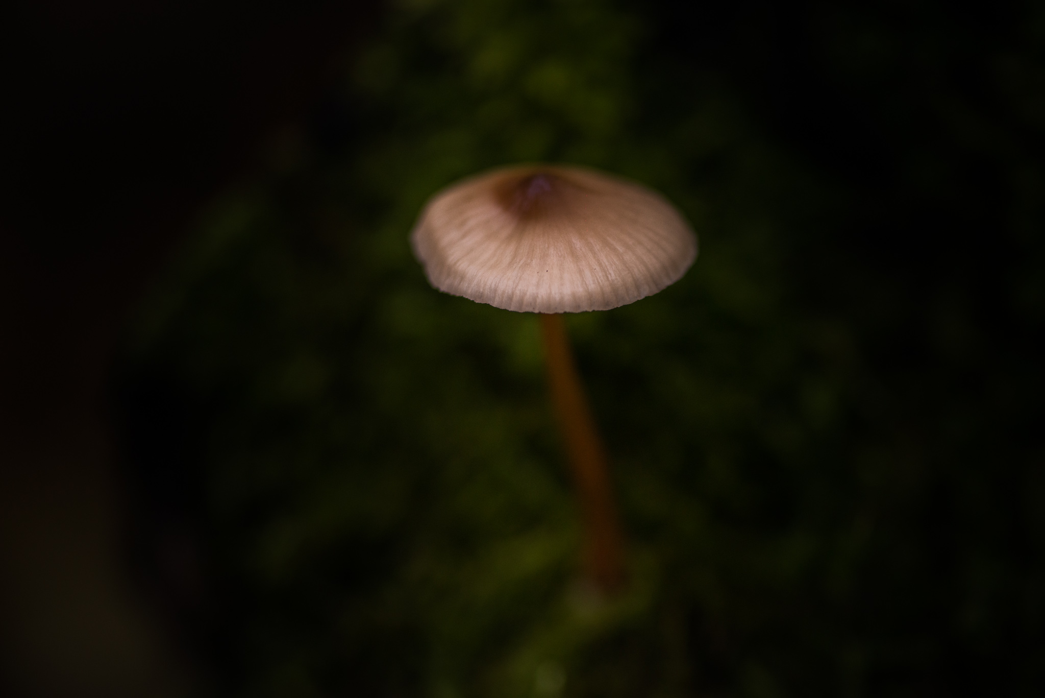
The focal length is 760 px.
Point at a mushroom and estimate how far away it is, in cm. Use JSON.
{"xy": [555, 278], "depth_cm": 4.6}
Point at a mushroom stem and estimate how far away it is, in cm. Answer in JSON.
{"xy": [584, 460], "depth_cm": 5.8}
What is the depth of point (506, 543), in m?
0.07
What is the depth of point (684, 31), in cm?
8.0
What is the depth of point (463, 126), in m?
0.08
